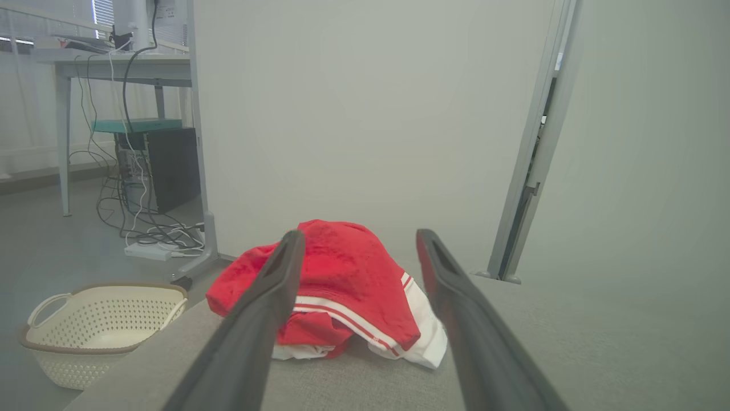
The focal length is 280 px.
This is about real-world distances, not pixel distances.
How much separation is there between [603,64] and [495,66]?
22.1 centimetres

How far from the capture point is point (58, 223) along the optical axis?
1.200 meters

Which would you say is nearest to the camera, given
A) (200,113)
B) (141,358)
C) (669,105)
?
(141,358)

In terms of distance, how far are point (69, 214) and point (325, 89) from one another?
1.465 metres

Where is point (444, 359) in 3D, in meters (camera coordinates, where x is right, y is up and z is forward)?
(0.084, -0.150, 0.295)

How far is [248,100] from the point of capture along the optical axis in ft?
2.607

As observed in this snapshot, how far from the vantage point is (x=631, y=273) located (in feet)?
2.160

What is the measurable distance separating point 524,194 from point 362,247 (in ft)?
1.850

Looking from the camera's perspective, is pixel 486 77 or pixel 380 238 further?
pixel 380 238

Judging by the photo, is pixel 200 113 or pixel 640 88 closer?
pixel 640 88

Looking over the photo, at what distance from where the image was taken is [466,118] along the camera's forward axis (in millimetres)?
668

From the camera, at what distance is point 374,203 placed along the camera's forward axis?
2.582ft

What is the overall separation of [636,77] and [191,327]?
92.0cm

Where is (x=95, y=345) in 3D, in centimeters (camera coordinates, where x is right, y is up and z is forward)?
(-64.5, -30.3, 62.8)

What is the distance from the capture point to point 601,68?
0.577 m

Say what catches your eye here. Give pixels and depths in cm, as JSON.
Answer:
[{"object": "garment", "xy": [348, 279], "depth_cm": 28.2}]

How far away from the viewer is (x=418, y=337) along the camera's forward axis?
0.276 metres

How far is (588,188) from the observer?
0.643 meters
